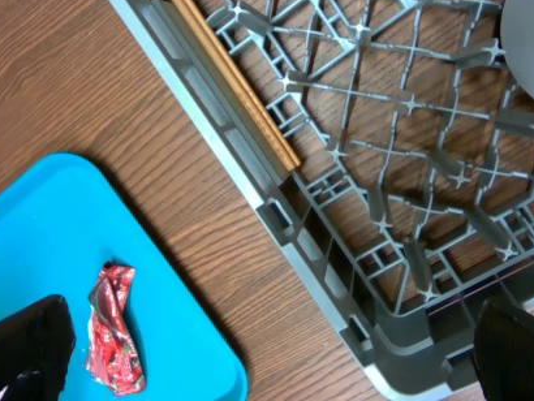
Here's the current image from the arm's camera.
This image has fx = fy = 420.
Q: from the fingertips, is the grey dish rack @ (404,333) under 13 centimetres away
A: no
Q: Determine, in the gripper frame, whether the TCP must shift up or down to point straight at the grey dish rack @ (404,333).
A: down
